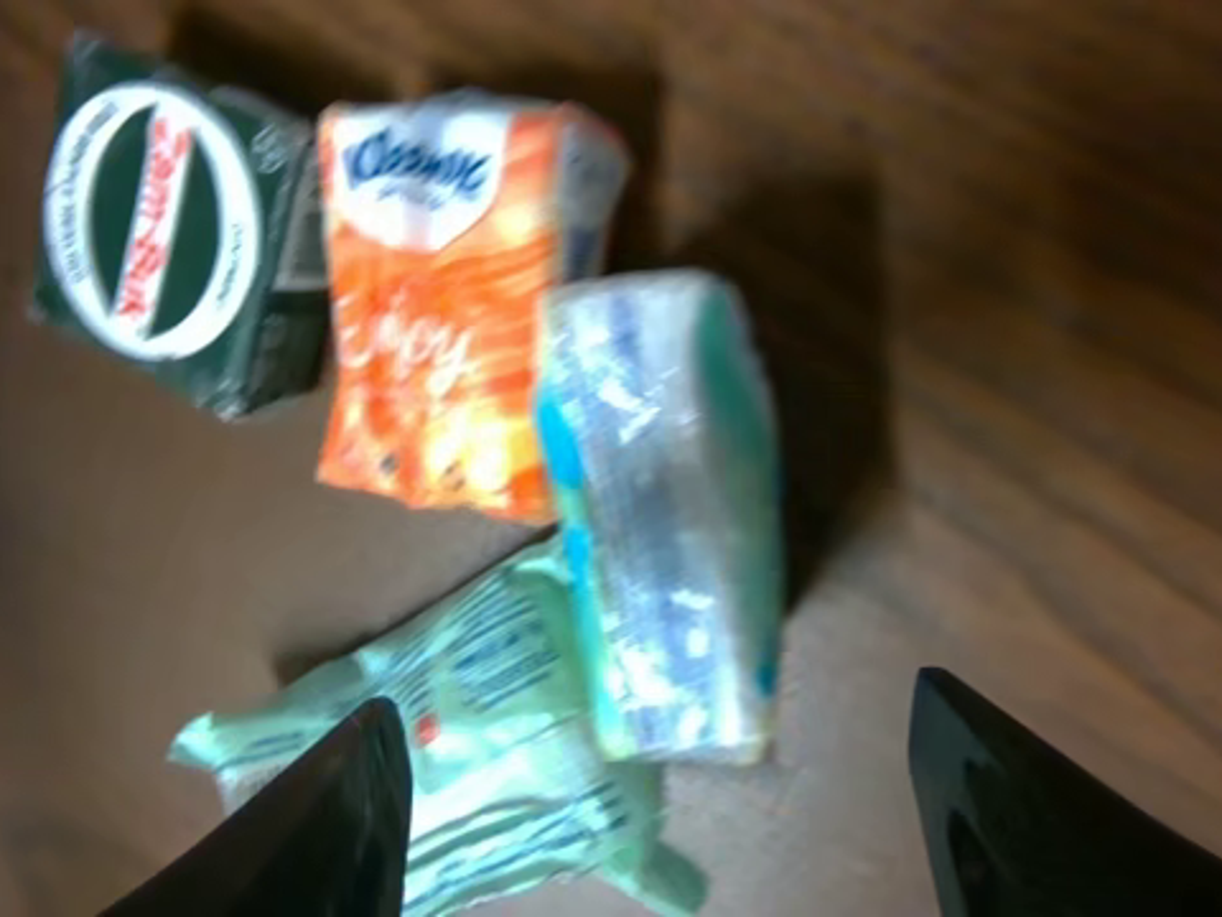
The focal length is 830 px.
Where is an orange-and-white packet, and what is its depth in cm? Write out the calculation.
Location: (472, 177)
Edges: (426, 505), (480, 94)
Apparent size = sqrt((480 - 426)^2 + (505 - 94)^2) = 415 px
Real size ≈ 7.5 cm
Depth = focal length * real size / apparent size = 830 * 7.5 / 415 = 15.0 cm
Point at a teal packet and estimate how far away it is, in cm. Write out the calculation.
Location: (658, 436)
Edges: (629, 276), (717, 762)
Apparent size = sqrt((717 - 629)^2 + (762 - 276)^2) = 494 px
Real size ≈ 7.8 cm
Depth = focal length * real size / apparent size = 830 * 7.8 / 494 = 13.1 cm
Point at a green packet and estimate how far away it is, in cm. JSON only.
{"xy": [533, 813], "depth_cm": 15.2}
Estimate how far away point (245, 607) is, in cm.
21.6
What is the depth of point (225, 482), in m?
0.210
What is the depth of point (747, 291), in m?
0.161
